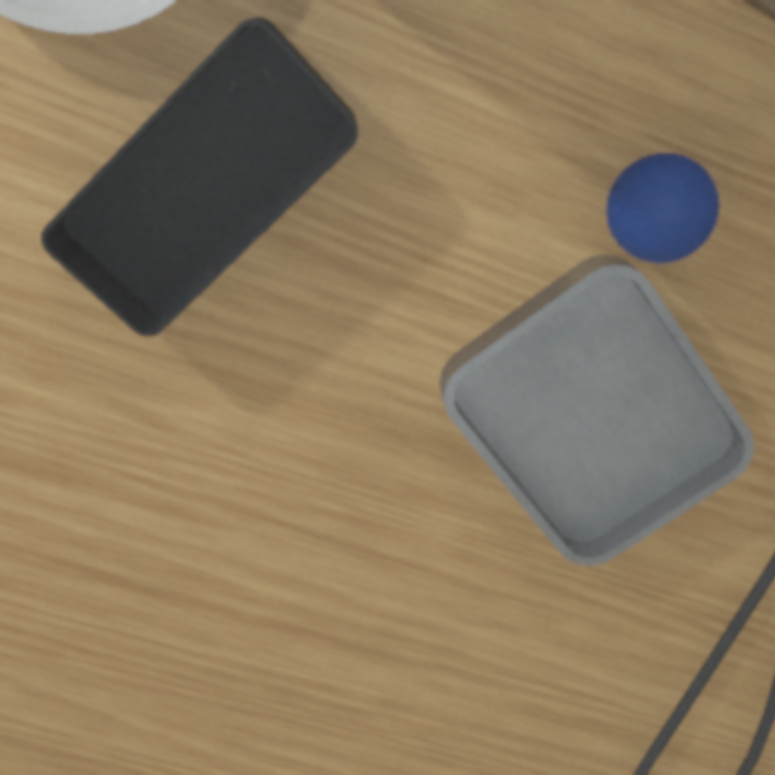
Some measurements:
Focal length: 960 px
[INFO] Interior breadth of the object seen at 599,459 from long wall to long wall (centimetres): 9cm
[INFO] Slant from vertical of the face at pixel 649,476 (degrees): 90°
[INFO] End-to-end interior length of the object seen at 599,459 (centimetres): 11cm
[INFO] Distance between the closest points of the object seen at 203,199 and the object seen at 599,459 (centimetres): 10cm
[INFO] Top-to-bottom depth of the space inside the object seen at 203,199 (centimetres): 3cm
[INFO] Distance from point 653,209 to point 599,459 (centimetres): 13cm
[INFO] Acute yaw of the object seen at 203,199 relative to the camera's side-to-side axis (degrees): 43°
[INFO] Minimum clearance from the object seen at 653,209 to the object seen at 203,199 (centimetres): 10cm
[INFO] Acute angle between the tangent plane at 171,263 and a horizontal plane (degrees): 0°
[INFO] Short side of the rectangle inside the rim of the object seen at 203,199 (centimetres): 5cm
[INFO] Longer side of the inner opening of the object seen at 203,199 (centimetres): 12cm
